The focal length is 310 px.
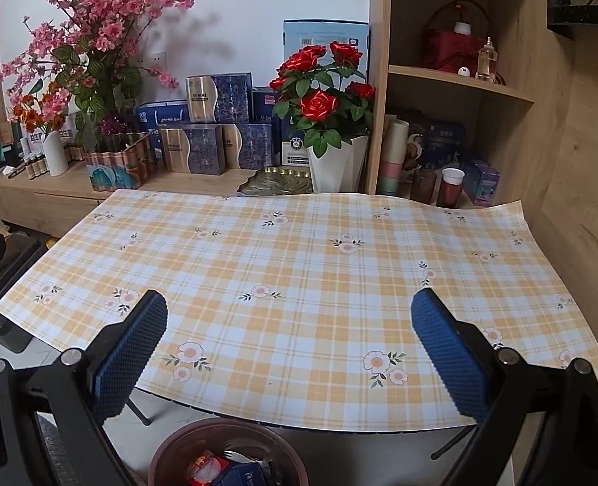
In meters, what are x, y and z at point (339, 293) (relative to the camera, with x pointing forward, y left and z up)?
(0.523, -0.070, -0.089)

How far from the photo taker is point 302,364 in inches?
16.13

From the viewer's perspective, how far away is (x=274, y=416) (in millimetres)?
342

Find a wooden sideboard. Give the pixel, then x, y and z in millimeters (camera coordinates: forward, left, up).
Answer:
(56, 187), at (947, 989, 195)

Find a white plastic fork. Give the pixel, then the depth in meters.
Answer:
(235, 455), 0.526 meters

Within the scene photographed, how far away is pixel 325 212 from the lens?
74.4 centimetres

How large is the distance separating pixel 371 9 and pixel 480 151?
59.3 cm

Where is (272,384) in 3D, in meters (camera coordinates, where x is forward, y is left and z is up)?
(0.381, 0.034, -0.191)

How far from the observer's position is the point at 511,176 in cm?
70.7

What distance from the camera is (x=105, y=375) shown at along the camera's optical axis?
0.066m

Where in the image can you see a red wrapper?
(203, 466)

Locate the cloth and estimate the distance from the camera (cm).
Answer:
[290,247], 62.5 cm

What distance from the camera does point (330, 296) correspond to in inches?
20.30

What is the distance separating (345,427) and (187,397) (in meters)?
0.206

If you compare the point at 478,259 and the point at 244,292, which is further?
the point at 478,259

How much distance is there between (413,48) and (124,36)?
1.043 metres

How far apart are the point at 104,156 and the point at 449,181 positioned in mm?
1050

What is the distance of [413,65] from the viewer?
82.5 cm

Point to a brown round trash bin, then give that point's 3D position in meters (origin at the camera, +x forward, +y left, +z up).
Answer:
[170, 445], at (0.412, 0.216, -0.360)

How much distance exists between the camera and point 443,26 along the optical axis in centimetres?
70.0

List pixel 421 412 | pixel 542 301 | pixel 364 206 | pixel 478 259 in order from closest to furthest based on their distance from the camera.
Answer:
1. pixel 421 412
2. pixel 542 301
3. pixel 478 259
4. pixel 364 206

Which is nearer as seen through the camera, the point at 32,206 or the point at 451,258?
the point at 451,258
